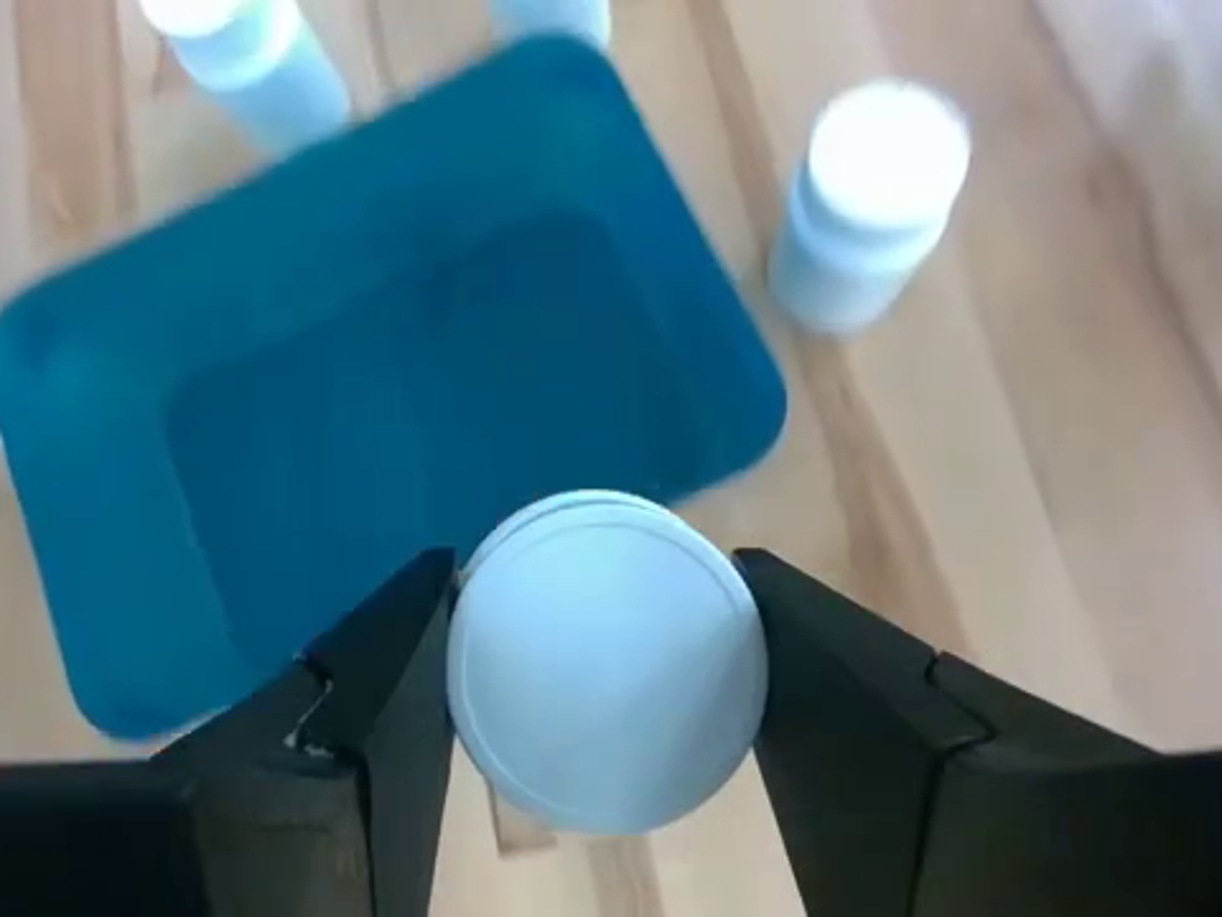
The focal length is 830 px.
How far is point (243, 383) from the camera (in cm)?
28.2
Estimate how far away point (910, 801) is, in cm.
6.6
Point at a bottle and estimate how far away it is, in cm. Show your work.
Location: (879, 177)
Edges: (796, 180), (938, 236)
Apparent size = √((938 - 796)² + (236 - 180)²) = 153 px
True size ≈ 3.6 cm
Depth = focal length · true size / apparent size = 830 · 3.6 / 153 = 19.5 cm
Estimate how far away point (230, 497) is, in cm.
27.4
